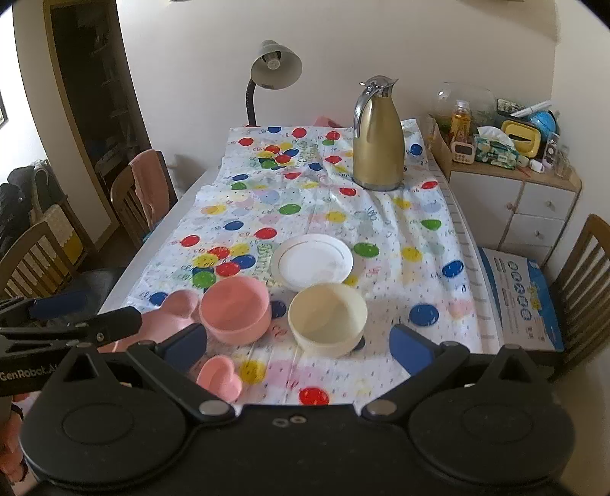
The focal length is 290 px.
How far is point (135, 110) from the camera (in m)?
2.218
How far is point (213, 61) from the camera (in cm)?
90.4
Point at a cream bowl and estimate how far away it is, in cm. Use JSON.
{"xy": [327, 319], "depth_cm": 45.6}
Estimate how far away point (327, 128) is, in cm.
91.0
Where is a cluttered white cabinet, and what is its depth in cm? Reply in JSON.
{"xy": [511, 198], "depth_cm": 76.3}
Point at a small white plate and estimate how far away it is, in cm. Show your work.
Location: (311, 261)
Edges: (270, 269), (352, 252)
Size in pixels = √((352 − 270)² + (269 − 252)²) = 84 px
True size ≈ 16.3 cm
Depth = focal length × true size ÷ size in pixels = 290 × 16.3 ÷ 84 = 56.3 cm
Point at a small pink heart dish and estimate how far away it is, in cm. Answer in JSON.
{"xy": [220, 377], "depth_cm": 39.4}
